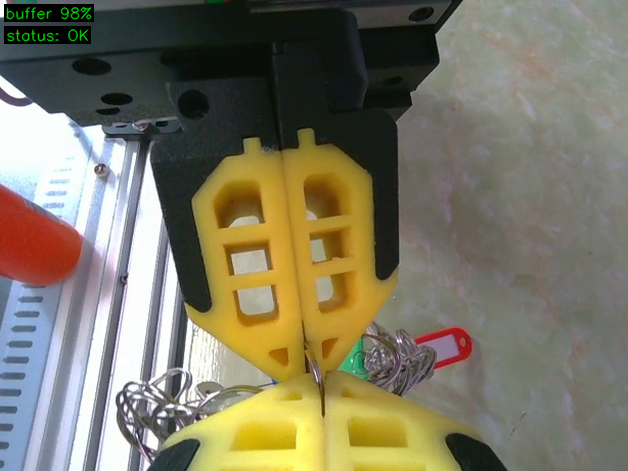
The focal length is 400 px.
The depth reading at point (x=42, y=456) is 10 inches.
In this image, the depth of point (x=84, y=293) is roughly 12 inches.
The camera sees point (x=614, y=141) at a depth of 13 inches.
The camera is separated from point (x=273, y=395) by 3 inches.
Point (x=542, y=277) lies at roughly 11 inches from the camera.
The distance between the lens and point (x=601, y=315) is 11 inches.
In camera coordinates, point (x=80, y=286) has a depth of 12 inches.
